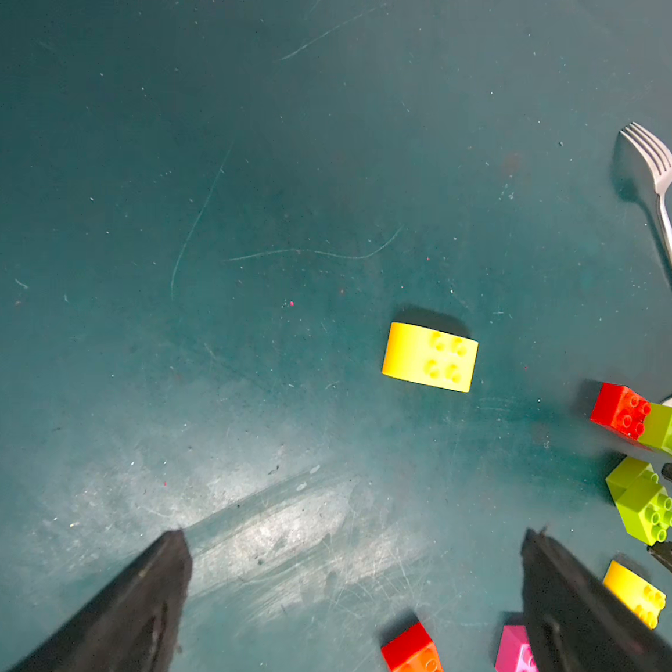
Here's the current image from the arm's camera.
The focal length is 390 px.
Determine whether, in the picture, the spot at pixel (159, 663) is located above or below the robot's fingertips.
Below.
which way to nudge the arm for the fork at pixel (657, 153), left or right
Right.
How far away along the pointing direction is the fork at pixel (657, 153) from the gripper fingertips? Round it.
~0.27 m.
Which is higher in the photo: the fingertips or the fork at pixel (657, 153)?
The fork at pixel (657, 153).
